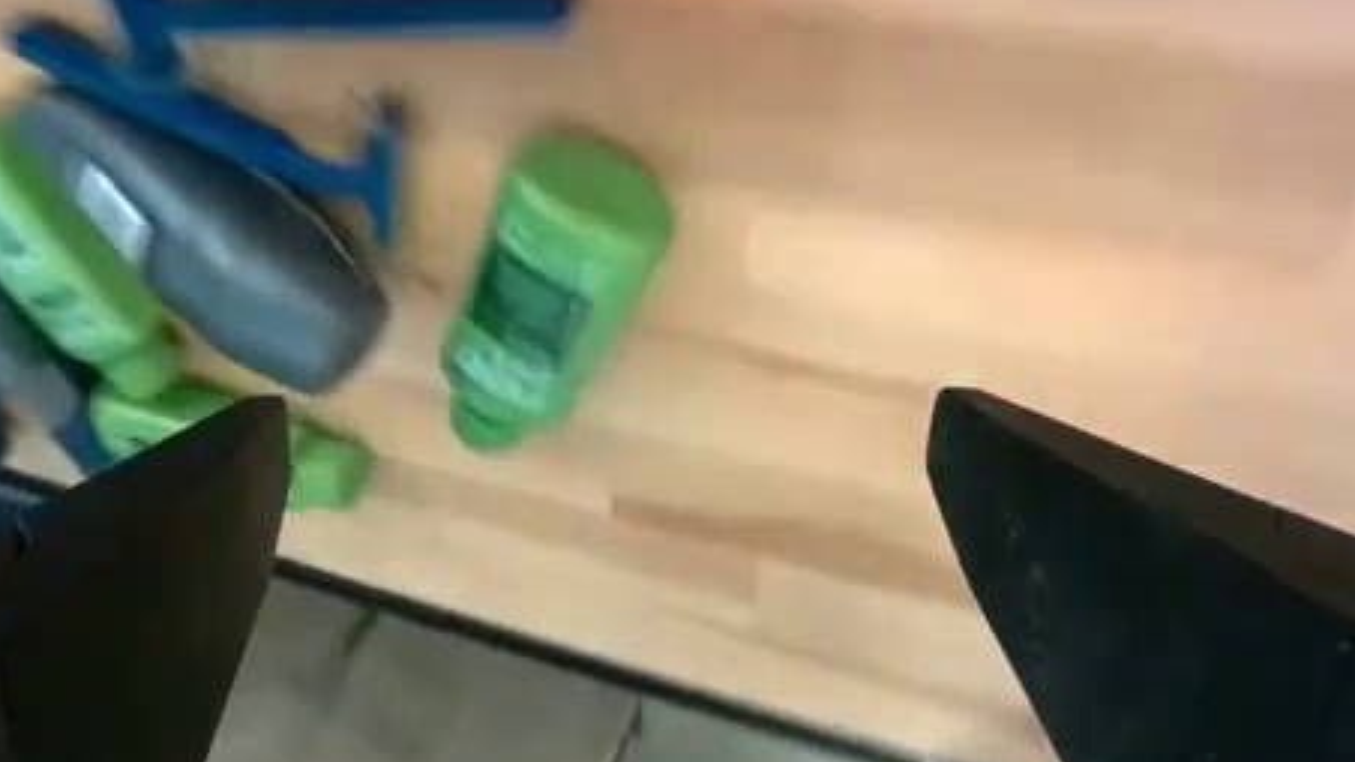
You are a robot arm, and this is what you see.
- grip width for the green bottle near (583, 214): 3.5 cm.
